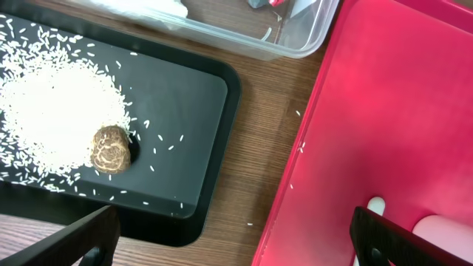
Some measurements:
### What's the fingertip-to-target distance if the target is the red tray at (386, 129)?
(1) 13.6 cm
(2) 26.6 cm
(2) 26.6 cm

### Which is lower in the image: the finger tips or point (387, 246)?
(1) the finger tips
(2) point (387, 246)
(2) point (387, 246)

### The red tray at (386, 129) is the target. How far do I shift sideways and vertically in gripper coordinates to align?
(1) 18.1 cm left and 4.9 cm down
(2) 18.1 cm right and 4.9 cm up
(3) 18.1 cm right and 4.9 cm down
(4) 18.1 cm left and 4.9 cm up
(3) 18.1 cm right and 4.9 cm down

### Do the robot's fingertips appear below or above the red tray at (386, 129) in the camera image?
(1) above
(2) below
(2) below

